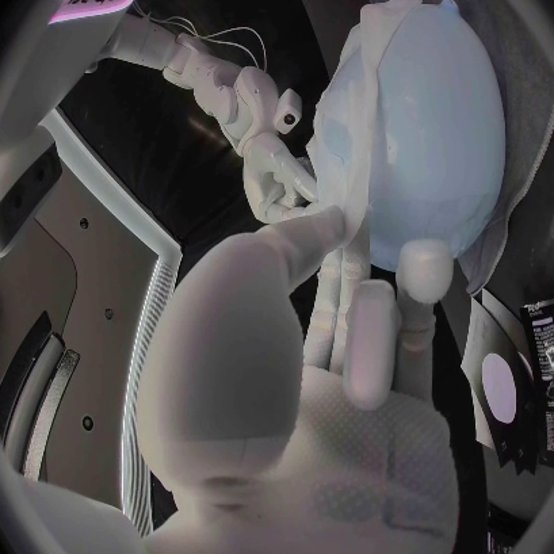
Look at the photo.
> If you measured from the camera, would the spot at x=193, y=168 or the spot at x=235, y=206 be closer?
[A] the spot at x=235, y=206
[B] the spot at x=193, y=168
[B] the spot at x=193, y=168
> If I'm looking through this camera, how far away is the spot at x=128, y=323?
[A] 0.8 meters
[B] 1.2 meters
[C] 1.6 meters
[B] 1.2 meters
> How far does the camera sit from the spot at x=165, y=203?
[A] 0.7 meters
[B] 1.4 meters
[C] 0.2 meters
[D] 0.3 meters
[B] 1.4 meters
